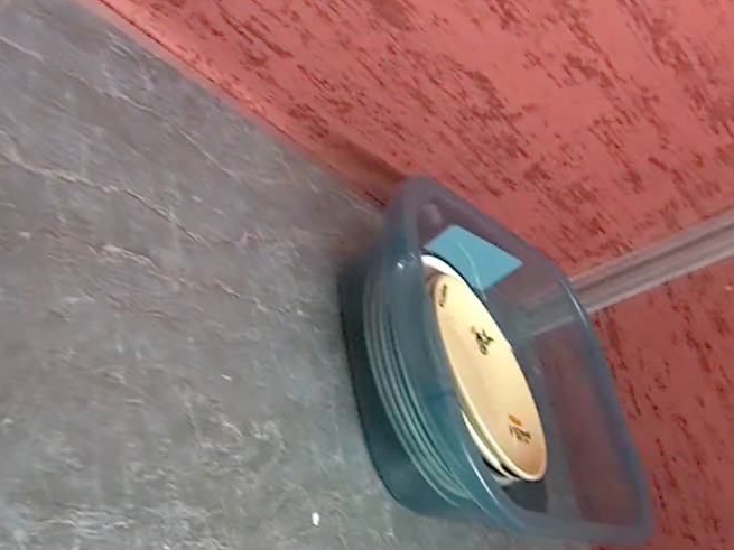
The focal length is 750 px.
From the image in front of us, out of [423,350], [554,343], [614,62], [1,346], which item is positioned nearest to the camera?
[1,346]

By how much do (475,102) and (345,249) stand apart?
0.535 feet

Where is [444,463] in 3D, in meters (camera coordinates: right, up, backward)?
(0.045, -0.111, -0.498)

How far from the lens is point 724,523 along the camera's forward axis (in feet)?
2.732

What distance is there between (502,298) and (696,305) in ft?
0.860

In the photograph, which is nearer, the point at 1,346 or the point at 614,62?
the point at 1,346

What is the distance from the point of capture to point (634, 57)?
65.0cm

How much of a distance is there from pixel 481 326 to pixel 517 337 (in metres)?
0.181

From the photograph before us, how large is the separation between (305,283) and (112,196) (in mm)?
175

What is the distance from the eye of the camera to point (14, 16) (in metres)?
0.402

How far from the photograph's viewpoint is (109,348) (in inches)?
14.70

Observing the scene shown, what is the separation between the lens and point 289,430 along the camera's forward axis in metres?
0.473

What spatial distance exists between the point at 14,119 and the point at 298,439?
0.806 ft

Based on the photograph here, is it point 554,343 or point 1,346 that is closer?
point 1,346

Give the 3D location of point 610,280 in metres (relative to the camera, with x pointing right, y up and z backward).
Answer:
(0.278, -0.005, -0.951)

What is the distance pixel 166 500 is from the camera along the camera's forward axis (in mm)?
368

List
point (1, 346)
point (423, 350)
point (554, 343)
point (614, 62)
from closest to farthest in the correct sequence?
point (1, 346) → point (423, 350) → point (614, 62) → point (554, 343)

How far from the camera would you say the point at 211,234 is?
0.479 meters

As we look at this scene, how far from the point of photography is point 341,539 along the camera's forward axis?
18.81 inches

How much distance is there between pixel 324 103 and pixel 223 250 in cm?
19.5

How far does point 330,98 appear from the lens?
62.2 centimetres

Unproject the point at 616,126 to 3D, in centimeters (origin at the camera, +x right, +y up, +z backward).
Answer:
(21.9, 12.7, -72.6)

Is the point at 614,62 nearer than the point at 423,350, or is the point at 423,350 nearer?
the point at 423,350
